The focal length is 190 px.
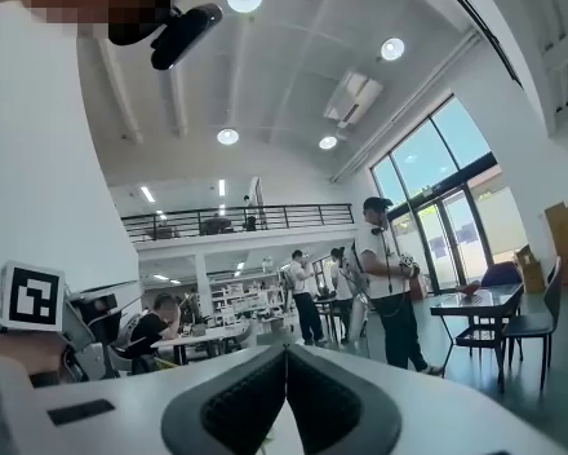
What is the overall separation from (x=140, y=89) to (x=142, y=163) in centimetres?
217.8

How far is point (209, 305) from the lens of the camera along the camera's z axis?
4546 mm

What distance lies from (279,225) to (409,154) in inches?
172.74

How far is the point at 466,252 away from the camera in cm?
366.8

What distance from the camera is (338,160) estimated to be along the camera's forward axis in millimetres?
6840

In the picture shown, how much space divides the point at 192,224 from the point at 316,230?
3.757m

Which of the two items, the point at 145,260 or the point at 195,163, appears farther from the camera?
the point at 195,163

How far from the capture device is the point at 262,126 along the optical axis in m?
5.950

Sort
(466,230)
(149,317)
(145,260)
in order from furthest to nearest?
(145,260) > (466,230) > (149,317)

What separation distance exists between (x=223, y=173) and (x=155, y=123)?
2687mm

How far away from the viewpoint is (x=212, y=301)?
4674 mm

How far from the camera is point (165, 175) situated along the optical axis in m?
5.497

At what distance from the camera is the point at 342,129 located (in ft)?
19.363

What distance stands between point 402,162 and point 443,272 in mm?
3286

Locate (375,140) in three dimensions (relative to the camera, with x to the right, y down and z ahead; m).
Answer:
(2.689, -2.643, 5.385)

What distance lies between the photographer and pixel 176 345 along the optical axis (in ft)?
4.819

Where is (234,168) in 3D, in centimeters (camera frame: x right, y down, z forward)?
(-158.6, -190.2, 614.9)

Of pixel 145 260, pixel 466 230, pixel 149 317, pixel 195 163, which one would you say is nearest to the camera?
pixel 149 317

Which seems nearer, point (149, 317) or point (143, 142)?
point (149, 317)

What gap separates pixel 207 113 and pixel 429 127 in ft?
20.248

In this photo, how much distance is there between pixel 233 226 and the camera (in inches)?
227.60

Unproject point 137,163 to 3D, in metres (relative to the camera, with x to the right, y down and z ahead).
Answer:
(-4.535, -2.087, 5.230)

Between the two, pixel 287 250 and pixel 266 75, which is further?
pixel 287 250
